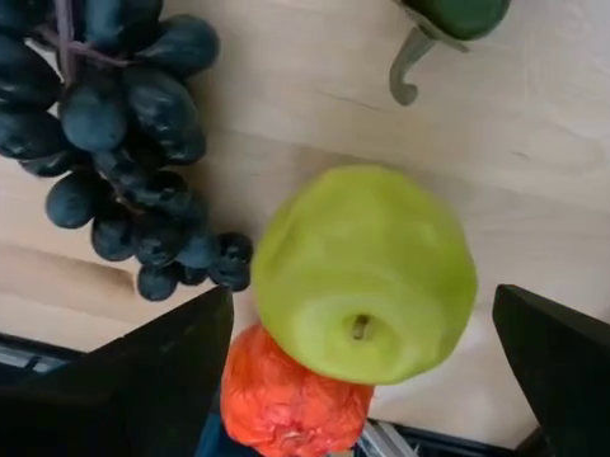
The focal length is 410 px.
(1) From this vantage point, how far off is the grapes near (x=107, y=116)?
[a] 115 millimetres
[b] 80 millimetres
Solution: [a] 115 millimetres
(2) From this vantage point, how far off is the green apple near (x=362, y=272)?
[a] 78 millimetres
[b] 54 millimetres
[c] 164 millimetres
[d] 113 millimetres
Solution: [d] 113 millimetres
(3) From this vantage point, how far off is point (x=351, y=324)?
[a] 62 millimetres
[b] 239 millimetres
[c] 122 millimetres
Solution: [c] 122 millimetres
